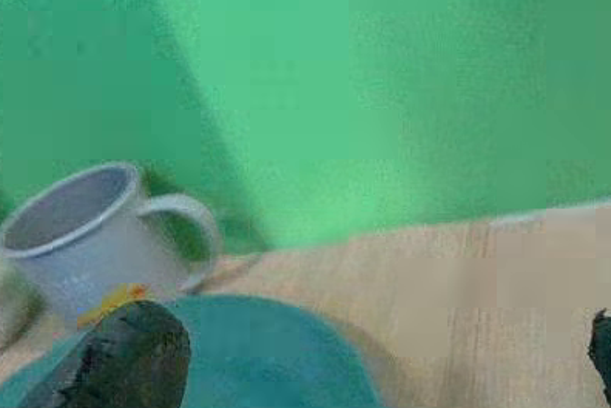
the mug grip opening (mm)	101
